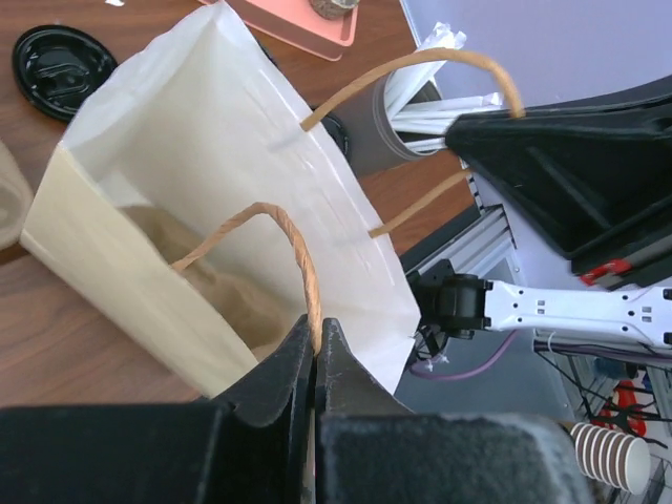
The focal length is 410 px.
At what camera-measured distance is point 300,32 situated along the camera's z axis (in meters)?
0.548

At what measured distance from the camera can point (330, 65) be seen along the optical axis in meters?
0.606

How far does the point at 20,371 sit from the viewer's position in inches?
15.04

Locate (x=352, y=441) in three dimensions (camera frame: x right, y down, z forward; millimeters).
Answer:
(1, 14, 31)

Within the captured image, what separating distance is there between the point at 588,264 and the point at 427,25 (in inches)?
28.33

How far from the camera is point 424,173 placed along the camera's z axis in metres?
0.708

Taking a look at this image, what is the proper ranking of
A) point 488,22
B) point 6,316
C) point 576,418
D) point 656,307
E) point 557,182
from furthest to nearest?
point 576,418 → point 488,22 → point 656,307 → point 6,316 → point 557,182

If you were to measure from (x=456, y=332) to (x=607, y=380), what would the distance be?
2.332ft

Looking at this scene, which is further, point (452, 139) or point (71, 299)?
point (71, 299)

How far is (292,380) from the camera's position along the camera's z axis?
0.086 m

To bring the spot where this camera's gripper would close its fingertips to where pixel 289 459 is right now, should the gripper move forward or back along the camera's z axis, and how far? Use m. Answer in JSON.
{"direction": "back", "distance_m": 0.088}

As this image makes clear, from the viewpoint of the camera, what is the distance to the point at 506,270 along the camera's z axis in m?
0.819

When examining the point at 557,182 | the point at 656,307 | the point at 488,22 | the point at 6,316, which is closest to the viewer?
the point at 557,182

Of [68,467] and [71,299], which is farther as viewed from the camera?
[71,299]

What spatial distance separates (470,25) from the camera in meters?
0.698

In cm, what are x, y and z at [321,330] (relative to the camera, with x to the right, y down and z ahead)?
(-0.6, 2.2, 12.3)

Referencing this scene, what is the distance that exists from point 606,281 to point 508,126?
0.267 feet

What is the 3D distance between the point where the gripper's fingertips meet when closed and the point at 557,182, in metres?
0.120

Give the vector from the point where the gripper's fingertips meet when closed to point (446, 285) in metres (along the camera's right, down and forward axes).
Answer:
(0.152, 0.017, 0.418)

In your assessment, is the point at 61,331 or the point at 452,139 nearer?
the point at 452,139

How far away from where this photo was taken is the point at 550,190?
7.20 inches

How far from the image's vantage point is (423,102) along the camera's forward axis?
0.529 metres

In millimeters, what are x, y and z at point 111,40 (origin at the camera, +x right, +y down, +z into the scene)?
(-253, -235, 442)

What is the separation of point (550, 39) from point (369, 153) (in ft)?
1.207

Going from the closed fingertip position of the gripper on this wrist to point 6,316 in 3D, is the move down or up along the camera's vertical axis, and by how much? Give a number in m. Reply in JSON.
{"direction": "down", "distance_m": 0.033}

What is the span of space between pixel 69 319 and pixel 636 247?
0.467 metres

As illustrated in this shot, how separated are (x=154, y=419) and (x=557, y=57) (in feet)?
2.477
